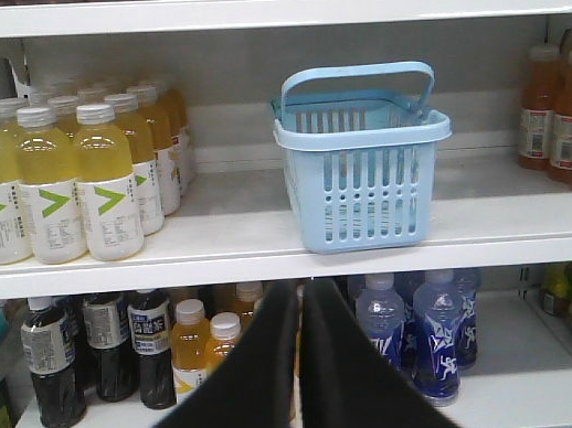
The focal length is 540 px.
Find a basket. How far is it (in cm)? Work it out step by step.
Position in the image: (360, 148)
Endpoints: (284, 164), (435, 150)
Apparent size = sqrt((435 - 284)^2 + (164 - 150)^2) = 152 px
True size ≈ 17.1 cm
Distance from the camera = focal length * true size / apparent size = 540 * 17.1 / 152 = 60.8 cm
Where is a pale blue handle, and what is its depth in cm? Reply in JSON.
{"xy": [332, 72], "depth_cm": 58.6}
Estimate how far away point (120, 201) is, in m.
0.634
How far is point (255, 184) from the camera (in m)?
0.902
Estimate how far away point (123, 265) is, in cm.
65.1
